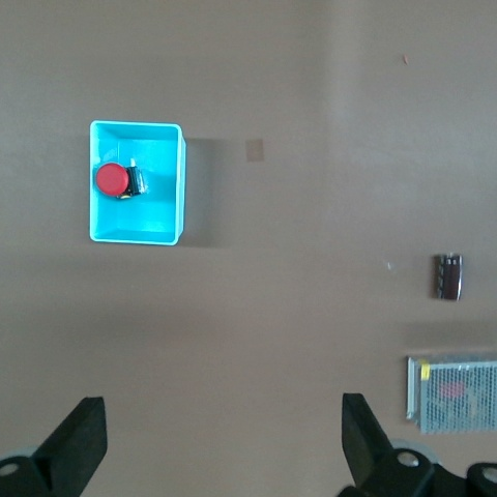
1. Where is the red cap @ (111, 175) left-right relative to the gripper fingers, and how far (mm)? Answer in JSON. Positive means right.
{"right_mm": -155}
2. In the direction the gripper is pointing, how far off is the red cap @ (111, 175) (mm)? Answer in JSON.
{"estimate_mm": 318}
